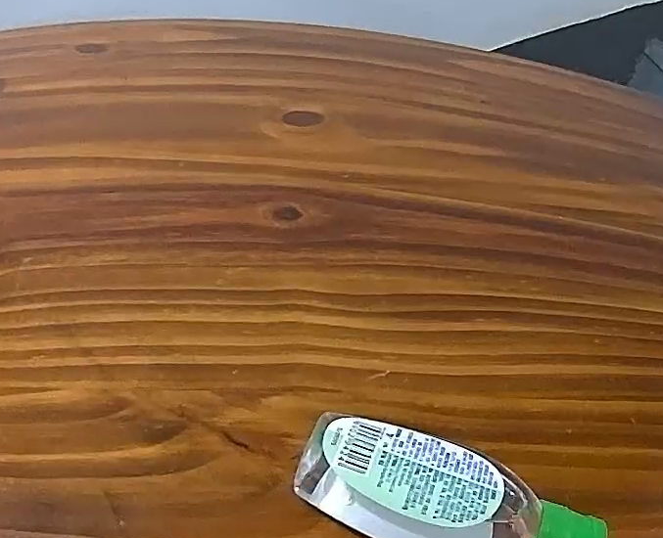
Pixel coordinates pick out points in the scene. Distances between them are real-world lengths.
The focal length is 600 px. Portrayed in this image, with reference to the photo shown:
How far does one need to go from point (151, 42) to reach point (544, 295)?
0.387 metres

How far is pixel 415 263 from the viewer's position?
29.2cm

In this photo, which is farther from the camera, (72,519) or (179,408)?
(179,408)

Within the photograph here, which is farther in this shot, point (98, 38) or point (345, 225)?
point (98, 38)

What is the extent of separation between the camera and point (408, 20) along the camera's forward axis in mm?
1649

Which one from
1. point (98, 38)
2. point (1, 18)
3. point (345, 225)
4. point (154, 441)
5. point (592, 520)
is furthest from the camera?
point (1, 18)

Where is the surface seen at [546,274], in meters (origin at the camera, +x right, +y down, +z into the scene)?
(0.111, 0.000, 0.302)

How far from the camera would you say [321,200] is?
32.3cm

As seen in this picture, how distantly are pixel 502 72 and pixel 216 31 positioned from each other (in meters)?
0.260

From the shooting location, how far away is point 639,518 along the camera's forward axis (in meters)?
0.196

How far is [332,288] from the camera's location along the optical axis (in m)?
0.271

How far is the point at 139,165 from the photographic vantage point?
1.087 feet

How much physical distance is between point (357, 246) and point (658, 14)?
177.1 cm

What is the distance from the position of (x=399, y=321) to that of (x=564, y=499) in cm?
10.3

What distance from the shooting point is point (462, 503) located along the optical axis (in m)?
0.169

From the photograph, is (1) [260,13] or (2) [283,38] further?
(1) [260,13]

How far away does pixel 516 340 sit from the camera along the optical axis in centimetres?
26.1

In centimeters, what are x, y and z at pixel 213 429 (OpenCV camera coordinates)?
(-4.3, 5.6, 20.7)

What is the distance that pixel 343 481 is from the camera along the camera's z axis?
171 mm

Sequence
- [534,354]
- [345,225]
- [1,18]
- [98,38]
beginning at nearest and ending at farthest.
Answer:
[534,354], [345,225], [98,38], [1,18]

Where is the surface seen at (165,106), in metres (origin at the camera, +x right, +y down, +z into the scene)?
(-0.113, -0.113, 0.390)

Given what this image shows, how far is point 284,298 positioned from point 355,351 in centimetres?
4.1

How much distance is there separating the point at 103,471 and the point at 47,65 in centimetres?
37.8
